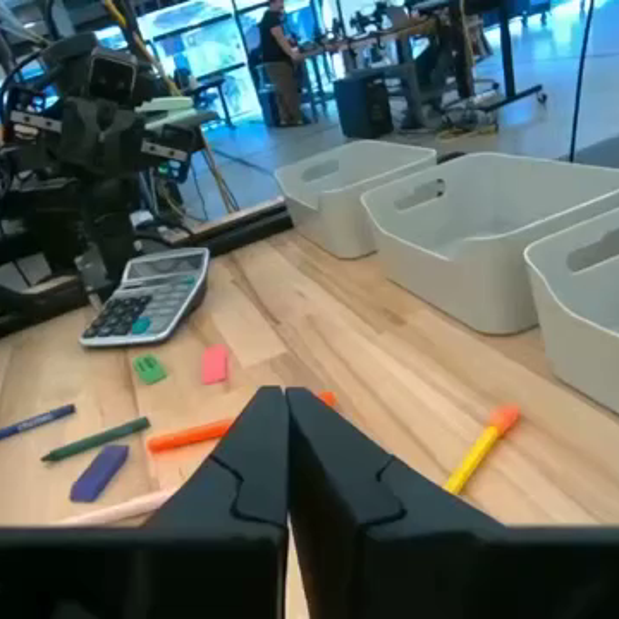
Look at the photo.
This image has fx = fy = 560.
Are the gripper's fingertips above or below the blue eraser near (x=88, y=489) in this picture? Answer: Above
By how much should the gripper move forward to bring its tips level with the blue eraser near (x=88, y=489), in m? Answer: 0.220 metres
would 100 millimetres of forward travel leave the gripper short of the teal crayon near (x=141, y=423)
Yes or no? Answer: Yes
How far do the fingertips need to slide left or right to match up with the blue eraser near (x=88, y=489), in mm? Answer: Left 114 millimetres
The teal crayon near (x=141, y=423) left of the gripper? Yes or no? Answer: Yes
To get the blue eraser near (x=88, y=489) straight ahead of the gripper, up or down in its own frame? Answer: Down
